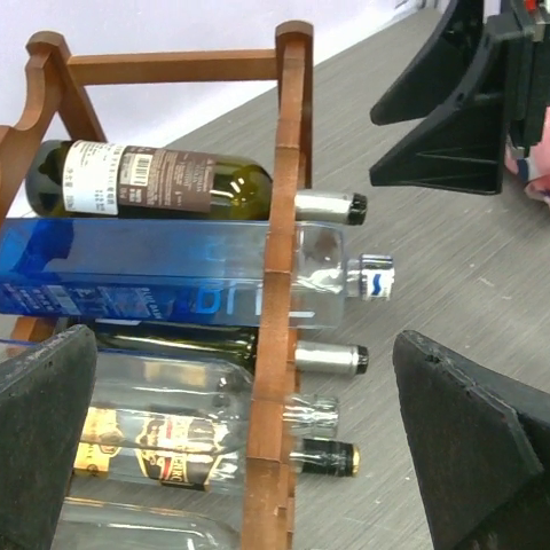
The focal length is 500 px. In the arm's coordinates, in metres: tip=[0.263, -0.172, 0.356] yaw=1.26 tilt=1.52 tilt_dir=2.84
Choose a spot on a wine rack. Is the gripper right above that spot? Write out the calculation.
Wine rack: pixel (60, 73)
Going straight down, the gripper lands at: (263, 430)
Offset right in the image ≈ -0.167 m
Offset up in the image ≈ 0.313 m
Image right, in the arm's axes = (cos(yaw), sin(yaw)) = (cos(1.26), sin(1.26)) = (0.306, 0.952)
Image up, in the arm's axes = (-sin(yaw), cos(yaw)) = (-0.952, 0.306)
Move = offset right × image right + offset up × image up = -0.167 × (0.306, 0.952) + 0.313 × (-0.952, 0.306) = (-0.349, -0.063) m
Target = tip + move = (0.263, -0.172) + (-0.349, -0.063) = (-0.086, -0.235) m
Distance to move = √((-0.349)² + (-0.063)²) = 0.355 m
Lined up (within 0.02 m)? 0.355 ≥ 0.02, so no
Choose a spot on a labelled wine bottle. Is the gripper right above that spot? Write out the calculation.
Labelled wine bottle: pixel (171, 403)
Going straight down, the gripper lands at: (263, 430)
Offset right in the image ≈ -0.073 m
Offset up in the image ≈ 0.064 m
Image right, in the arm's axes = (cos(yaw), sin(yaw)) = (cos(1.26), sin(1.26)) = (0.306, 0.952)
Image up, in the arm's axes = (-sin(yaw), cos(yaw)) = (-0.952, 0.306)
Move = offset right × image right + offset up × image up = -0.073 × (0.306, 0.952) + 0.064 × (-0.952, 0.306) = (-0.083, -0.050) m
Target = tip + move = (0.263, -0.172) + (-0.083, -0.050) = (0.180, -0.222) m
Distance to move = √((-0.083)² + (-0.050)²) = 0.097 m
Lined up (within 0.02 m)? 0.097 ≥ 0.02, so no
